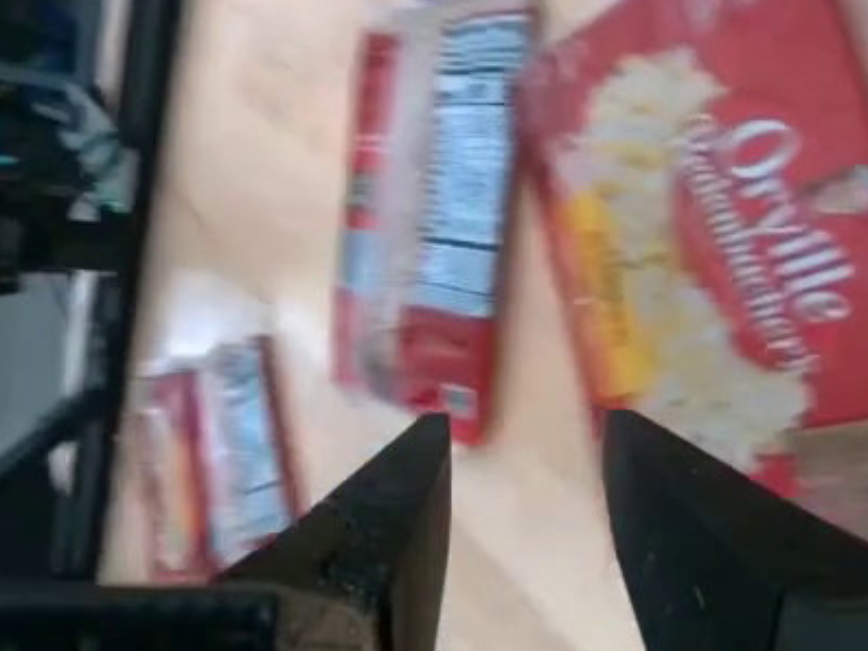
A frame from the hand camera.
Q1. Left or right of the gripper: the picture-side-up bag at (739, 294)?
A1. Right

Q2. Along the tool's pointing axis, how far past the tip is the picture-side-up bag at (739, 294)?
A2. About 7.2 centimetres

